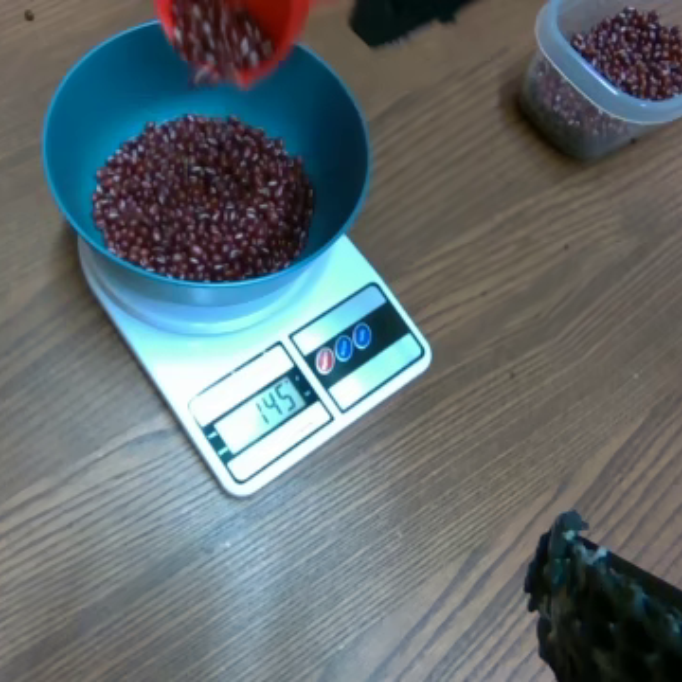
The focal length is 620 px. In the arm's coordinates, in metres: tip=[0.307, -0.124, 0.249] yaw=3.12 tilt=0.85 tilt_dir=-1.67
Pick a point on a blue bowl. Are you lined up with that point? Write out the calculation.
Blue bowl: pixel (124, 88)
Going straight down, the gripper lands at: (203, 588)
Gap right in the picture ≈ -0.057 m
Gap up in the picture ≈ 0.263 m
Picture right, in the arm's axes = (cos(yaw), sin(yaw)) = (cos(3.12), sin(3.12)) = (-1.000, 0.022)
Picture up, in the arm's axes = (-sin(yaw), cos(yaw)) = (-0.022, -1.000)
Move = gap right × picture right + gap up × picture up = -0.057 × (-1.000, 0.022) + 0.263 × (-0.022, -1.000) = (0.051, -0.264) m
Goal = tip + move = (0.307, -0.124) + (0.051, -0.264) = (0.358, -0.388) m
Distance to move = √(0.051² + (-0.264)²) = 0.269 m
Lined up (within 0.02 m)? 0.269 ≥ 0.02, so no
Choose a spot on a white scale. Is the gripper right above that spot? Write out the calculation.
White scale: pixel (271, 368)
Going straight down, the gripper lands at: (203, 588)
Gap right in the picture ≈ 0.034 m
Gap up in the picture ≈ 0.118 m
Picture right, in the arm's axes = (cos(yaw), sin(yaw)) = (cos(3.12), sin(3.12)) = (-1.000, 0.022)
Picture up, in the arm's axes = (-sin(yaw), cos(yaw)) = (-0.022, -1.000)
Move = gap right × picture right + gap up × picture up = 0.034 × (-1.000, 0.022) + 0.118 × (-0.022, -1.000) = (-0.037, -0.117) m
Goal = tip + move = (0.307, -0.124) + (-0.037, -0.117) = (0.270, -0.241) m
Distance to move = √((-0.037)² + (-0.117)²) = 0.123 m
Lined up (within 0.02 m)? 0.123 ≥ 0.02, so no
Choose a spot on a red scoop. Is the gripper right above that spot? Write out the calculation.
Red scoop: pixel (283, 35)
Going straight down, the gripper lands at: (203, 588)
Gap right in the picture ≈ 0.020 m
Gap up in the picture ≈ 0.194 m
Picture right, in the arm's axes = (cos(yaw), sin(yaw)) = (cos(3.12), sin(3.12)) = (-1.000, 0.022)
Picture up, in the arm's axes = (-sin(yaw), cos(yaw)) = (-0.022, -1.000)
Move = gap right × picture right + gap up × picture up = 0.020 × (-1.000, 0.022) + 0.194 × (-0.022, -1.000) = (-0.024, -0.194) m
Goal = tip + move = (0.307, -0.124) + (-0.024, -0.194) = (0.283, -0.318) m
Distance to move = √((-0.024)² + (-0.194)²) = 0.195 m
Lined up (within 0.02 m)? 0.195 ≥ 0.02, so no
